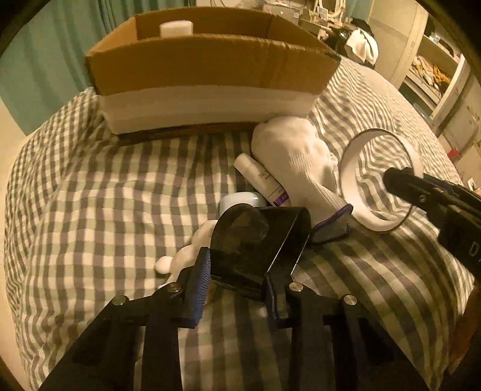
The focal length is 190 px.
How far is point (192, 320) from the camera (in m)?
0.062
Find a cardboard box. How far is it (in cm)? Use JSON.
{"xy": [246, 65], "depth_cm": 11.0}
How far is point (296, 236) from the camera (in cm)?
12.8
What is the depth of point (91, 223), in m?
0.123
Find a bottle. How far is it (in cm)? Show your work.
Position in the image: (251, 170)
Endpoints: (256, 189), (271, 174)
Apparent span = sqrt((271 - 256)^2 + (189 - 174)^2) = 21 px
True span ≈ 2.1 cm
Depth = focal length * true span / apparent span = 190 * 2.1 / 21 = 19.0 cm
